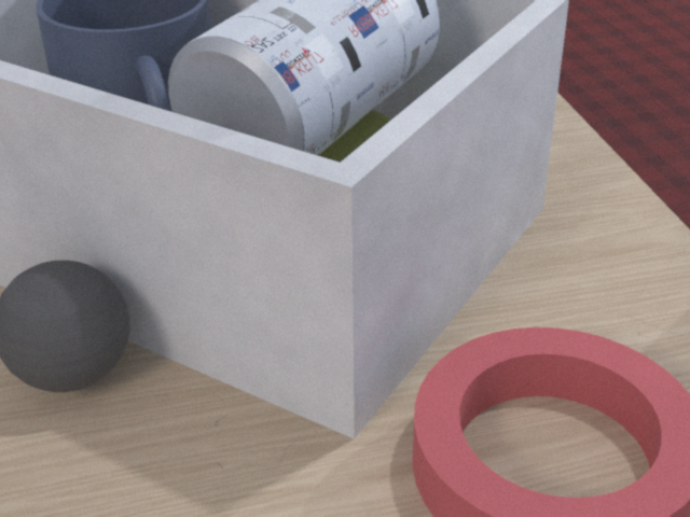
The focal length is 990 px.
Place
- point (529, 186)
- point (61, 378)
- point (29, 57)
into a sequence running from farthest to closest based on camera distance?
point (29, 57) > point (529, 186) > point (61, 378)

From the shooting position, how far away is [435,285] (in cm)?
43.1

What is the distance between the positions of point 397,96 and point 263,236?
197 millimetres

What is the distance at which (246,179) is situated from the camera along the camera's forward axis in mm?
359

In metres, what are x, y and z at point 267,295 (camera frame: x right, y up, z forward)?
(-0.030, -0.014, 0.386)

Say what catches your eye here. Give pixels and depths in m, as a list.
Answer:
- can (302,67): 0.379 m
- ball (60,325): 0.394 m

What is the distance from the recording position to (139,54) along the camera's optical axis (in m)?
0.50

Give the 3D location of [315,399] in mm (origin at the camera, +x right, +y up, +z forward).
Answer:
(-12, -57, 403)

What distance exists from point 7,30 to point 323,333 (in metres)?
0.29

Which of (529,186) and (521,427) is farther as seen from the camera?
(529,186)

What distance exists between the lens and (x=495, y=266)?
498 mm

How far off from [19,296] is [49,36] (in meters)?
0.17

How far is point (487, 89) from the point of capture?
1.362 ft

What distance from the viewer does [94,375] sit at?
1.343ft

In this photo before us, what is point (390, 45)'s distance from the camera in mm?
422

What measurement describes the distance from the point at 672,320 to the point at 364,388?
0.527 feet

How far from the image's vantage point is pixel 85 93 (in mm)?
393

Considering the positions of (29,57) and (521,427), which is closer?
(521,427)
